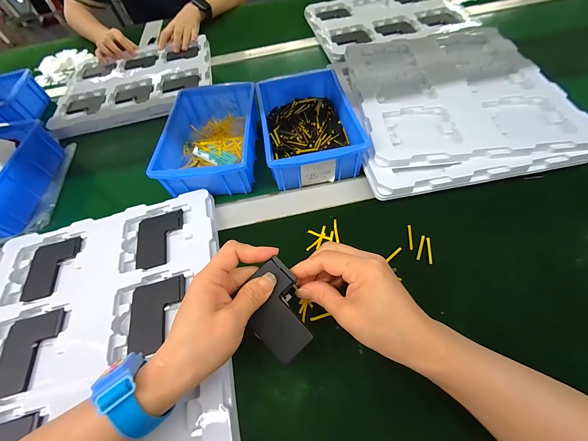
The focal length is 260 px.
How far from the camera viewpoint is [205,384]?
9.39 inches

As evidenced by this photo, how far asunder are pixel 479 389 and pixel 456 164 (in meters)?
0.263

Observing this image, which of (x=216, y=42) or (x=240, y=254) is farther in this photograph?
(x=216, y=42)

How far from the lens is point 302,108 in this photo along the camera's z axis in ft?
1.486

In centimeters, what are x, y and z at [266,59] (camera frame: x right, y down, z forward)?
(-6.5, -38.0, 61.2)

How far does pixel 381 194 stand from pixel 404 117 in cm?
14.7

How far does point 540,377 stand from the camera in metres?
0.188

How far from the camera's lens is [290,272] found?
23.7cm

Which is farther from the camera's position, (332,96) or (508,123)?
(332,96)

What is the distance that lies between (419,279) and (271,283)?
0.565 feet

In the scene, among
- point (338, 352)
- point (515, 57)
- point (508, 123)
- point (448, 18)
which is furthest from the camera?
point (448, 18)

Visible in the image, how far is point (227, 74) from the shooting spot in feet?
2.043

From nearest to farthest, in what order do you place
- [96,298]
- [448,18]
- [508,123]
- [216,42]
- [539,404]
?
[539,404]
[96,298]
[508,123]
[448,18]
[216,42]

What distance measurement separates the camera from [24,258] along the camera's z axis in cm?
34.4

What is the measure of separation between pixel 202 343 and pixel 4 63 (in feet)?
3.685

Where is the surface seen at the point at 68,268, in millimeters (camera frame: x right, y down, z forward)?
(-289, 62, 333)

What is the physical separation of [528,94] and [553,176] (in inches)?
5.40

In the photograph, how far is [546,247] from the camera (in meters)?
0.307

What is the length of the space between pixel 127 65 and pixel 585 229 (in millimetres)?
909

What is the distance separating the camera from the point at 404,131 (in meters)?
0.379

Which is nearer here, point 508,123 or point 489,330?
point 489,330

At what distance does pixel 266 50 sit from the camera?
62.0 centimetres

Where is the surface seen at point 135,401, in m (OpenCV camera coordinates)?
(-0.110, 0.125, 0.180)
